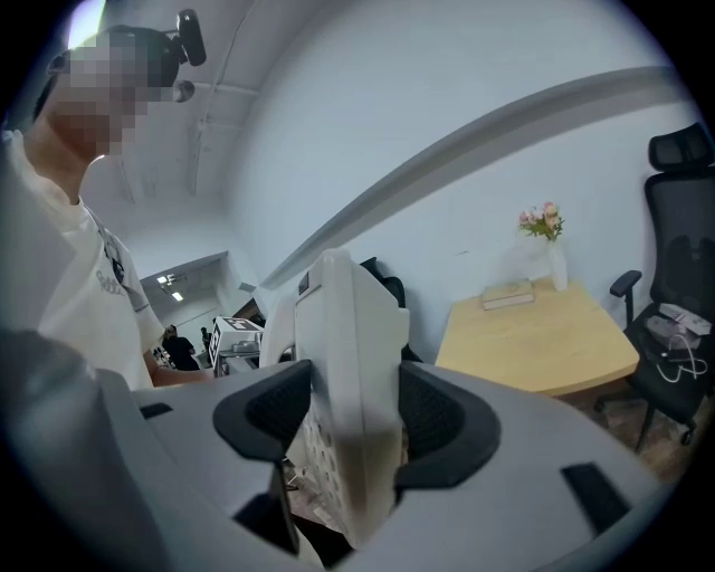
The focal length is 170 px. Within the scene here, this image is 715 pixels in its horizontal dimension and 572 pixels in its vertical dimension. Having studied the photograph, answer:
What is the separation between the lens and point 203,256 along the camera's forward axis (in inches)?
74.20

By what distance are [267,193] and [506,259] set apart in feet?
6.213

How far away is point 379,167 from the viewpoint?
2.426 ft

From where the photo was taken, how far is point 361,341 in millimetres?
80

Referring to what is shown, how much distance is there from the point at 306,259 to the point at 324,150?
98.9 cm

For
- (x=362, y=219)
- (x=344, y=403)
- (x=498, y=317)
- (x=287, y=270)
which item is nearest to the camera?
(x=344, y=403)

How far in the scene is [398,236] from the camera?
0.989 metres

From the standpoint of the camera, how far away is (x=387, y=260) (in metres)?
1.095

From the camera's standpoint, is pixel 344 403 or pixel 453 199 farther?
pixel 453 199

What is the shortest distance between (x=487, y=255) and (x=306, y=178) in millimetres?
1211

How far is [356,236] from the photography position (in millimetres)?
1170

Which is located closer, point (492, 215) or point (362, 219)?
point (492, 215)

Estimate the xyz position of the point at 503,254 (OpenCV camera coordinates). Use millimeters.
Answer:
(725, -139, 679)

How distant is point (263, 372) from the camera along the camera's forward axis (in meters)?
0.070

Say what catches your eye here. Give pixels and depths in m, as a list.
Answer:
- telephone [350, 370]: 0.075 m

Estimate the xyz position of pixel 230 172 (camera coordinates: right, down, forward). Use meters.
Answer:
(-1.764, -1.531, 1.784)

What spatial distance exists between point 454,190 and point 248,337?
38.76 inches

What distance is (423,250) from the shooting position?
92.9 cm
